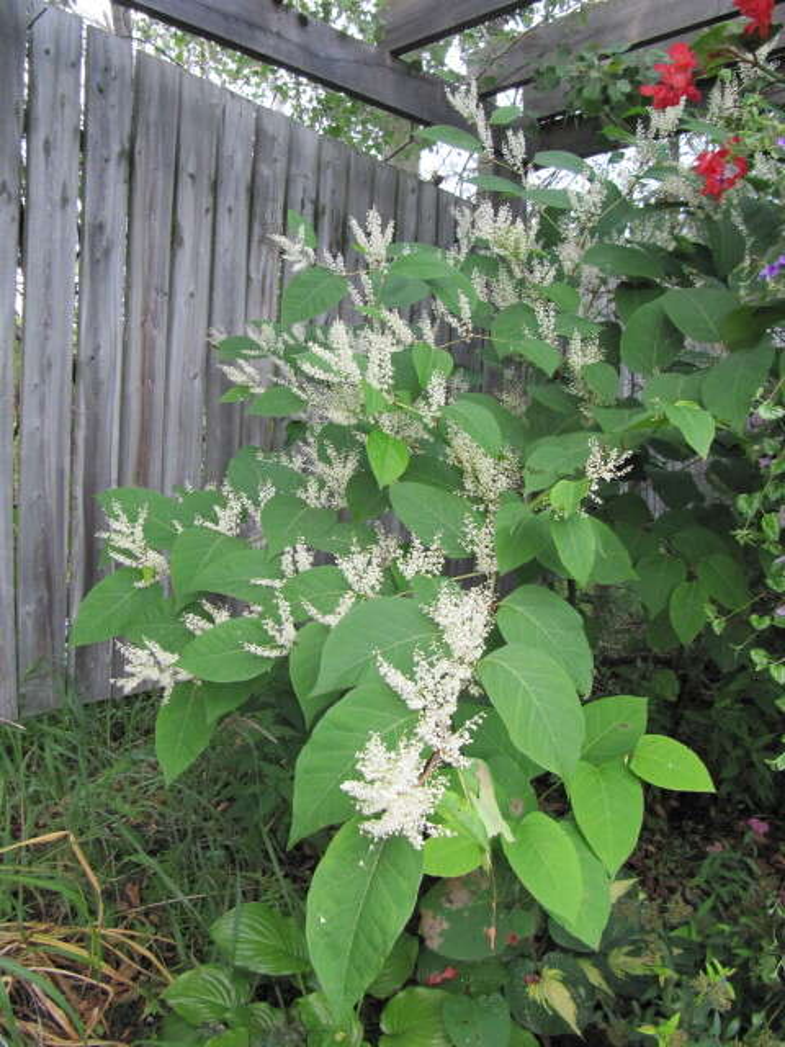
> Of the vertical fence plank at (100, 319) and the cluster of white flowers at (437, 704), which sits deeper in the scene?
The vertical fence plank.
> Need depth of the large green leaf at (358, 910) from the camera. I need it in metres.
1.30 metres.
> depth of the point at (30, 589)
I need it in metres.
2.97 metres.
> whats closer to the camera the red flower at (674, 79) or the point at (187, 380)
The red flower at (674, 79).
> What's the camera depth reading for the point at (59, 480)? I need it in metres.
3.02 metres.
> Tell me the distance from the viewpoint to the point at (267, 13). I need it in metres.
3.45 metres.
